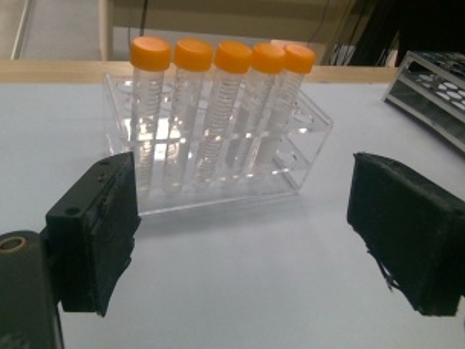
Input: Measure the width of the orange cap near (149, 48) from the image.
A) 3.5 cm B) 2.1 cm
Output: B
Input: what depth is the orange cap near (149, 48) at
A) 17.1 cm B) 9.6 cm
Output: A
